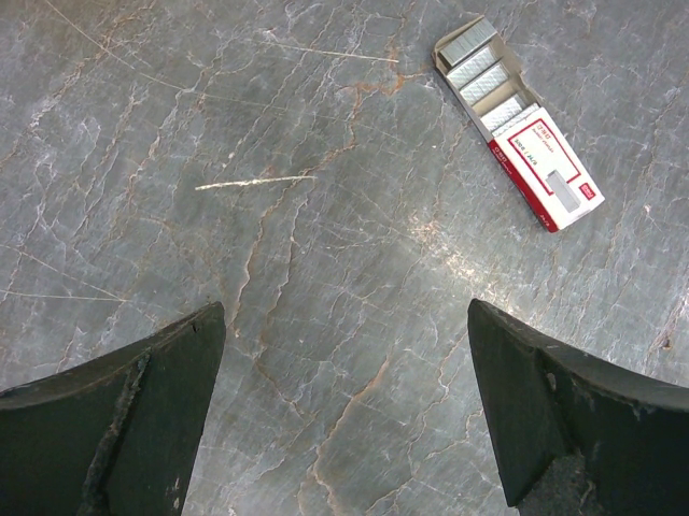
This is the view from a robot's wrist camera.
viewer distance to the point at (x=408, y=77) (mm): 260
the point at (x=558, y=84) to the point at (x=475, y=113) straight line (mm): 65
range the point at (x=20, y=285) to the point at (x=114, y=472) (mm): 204
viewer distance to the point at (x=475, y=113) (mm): 258
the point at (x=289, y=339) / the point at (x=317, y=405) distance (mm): 42
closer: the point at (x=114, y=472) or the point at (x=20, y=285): point at (x=114, y=472)
